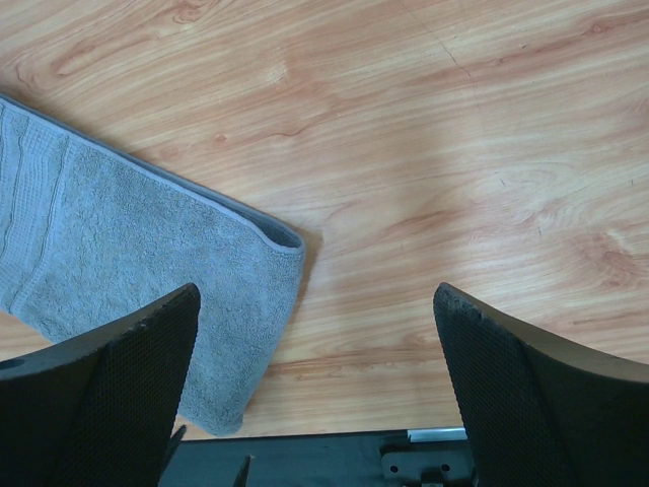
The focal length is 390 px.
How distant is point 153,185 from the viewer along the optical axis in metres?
0.317

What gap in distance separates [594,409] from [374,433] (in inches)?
11.34

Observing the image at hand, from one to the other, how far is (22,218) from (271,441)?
30.5 cm

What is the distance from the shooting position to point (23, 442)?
62 mm

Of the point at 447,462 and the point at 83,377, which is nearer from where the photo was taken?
the point at 83,377

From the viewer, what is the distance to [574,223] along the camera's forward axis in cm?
25.5

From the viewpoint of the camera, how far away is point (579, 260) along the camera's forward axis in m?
0.258

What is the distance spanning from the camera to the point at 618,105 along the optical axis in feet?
0.779

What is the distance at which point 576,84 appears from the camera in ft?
0.791

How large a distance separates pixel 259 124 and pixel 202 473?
32.9 centimetres

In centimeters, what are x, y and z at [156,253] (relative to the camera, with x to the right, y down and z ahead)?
(-13.4, 0.9, 32.2)

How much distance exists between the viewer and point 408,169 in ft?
0.907

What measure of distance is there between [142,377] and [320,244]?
21.0 centimetres

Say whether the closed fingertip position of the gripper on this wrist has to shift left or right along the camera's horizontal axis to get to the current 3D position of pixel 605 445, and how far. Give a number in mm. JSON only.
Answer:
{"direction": "right", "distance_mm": 48}

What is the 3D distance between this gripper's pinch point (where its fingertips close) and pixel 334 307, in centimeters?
16.5

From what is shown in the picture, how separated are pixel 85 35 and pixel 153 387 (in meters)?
0.338

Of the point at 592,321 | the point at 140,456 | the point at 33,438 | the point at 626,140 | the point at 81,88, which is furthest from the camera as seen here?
the point at 81,88

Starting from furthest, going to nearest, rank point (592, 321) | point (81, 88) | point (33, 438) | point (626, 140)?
point (81, 88)
point (592, 321)
point (626, 140)
point (33, 438)

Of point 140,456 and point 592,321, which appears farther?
point 592,321

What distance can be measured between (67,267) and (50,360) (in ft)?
1.063

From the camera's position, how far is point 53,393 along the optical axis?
0.068m

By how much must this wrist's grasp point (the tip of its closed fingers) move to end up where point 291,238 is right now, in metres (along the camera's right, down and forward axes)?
(-0.020, -0.022, 0.150)

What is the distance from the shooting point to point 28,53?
1.122 ft

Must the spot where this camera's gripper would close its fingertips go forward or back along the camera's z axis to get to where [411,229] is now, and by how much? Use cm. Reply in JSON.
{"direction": "forward", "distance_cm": 13.5}

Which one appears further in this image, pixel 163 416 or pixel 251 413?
pixel 251 413

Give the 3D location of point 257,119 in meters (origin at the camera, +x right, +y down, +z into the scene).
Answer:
(-0.048, -0.093, 0.298)

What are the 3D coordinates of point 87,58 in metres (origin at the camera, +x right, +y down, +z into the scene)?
(-0.196, -0.155, 0.327)
